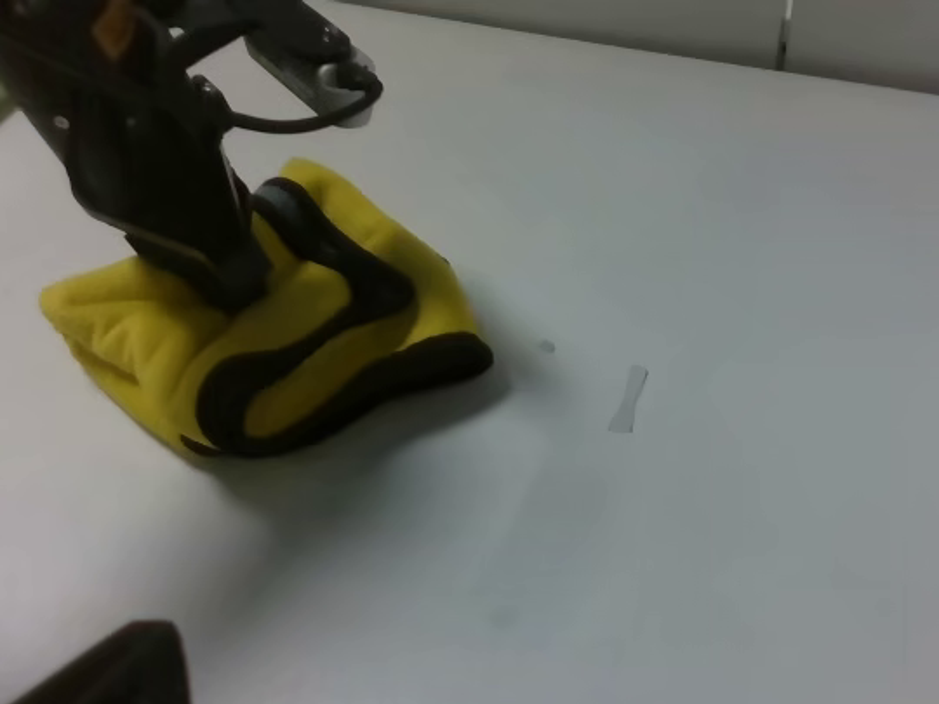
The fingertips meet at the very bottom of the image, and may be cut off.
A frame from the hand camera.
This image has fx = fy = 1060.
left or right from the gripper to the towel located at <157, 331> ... Left.
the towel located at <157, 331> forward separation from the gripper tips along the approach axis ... 31.1 cm.
